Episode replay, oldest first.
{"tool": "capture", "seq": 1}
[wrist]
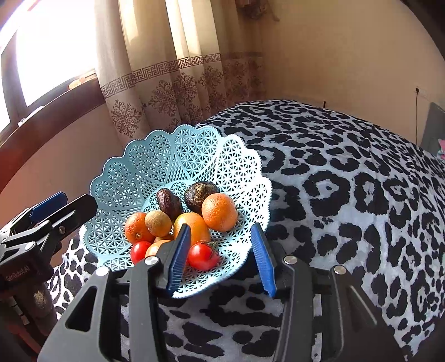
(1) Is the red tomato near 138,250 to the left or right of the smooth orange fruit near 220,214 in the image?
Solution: left
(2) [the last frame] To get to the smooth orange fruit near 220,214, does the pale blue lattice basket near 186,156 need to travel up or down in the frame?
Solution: down
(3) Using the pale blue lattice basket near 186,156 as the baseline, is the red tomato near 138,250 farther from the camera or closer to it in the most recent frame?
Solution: closer
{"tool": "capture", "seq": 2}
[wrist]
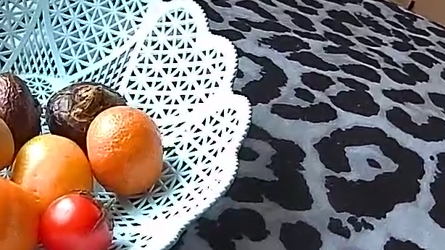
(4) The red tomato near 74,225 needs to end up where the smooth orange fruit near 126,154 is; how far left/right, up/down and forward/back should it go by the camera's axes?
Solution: 0.6 inches to the right / 1.0 inches up / 1.1 inches forward
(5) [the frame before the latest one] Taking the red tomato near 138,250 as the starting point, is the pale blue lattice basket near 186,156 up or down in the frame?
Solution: up
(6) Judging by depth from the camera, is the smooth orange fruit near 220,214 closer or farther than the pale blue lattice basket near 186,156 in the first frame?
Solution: closer
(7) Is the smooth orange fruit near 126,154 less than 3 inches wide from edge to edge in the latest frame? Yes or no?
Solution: yes
